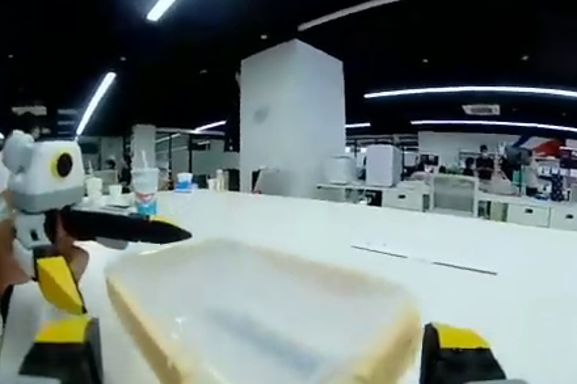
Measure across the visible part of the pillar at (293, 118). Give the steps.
True span ≈ 140.6 cm
Edge pixels: (240, 118), (344, 118)
Span in pixels = 344 - 240 = 104 px
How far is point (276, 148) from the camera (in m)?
3.233
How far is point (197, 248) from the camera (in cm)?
25.6
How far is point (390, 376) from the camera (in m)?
0.089
